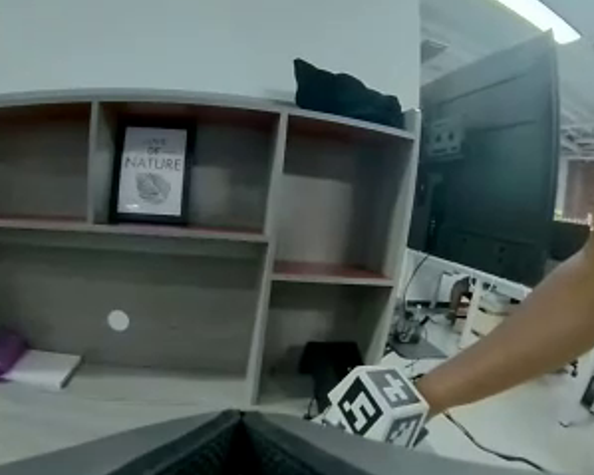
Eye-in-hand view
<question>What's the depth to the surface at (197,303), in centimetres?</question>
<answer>Approx. 62.9 cm</answer>
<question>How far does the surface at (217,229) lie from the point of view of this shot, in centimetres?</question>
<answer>Approx. 56.3 cm</answer>
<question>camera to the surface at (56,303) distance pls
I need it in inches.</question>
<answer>Approx. 21.0 in</answer>
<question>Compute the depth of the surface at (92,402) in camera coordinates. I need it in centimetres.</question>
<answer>Approx. 42.6 cm</answer>
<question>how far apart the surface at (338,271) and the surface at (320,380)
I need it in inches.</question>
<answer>Approx. 9.8 in</answer>
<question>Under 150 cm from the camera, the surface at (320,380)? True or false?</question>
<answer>True</answer>
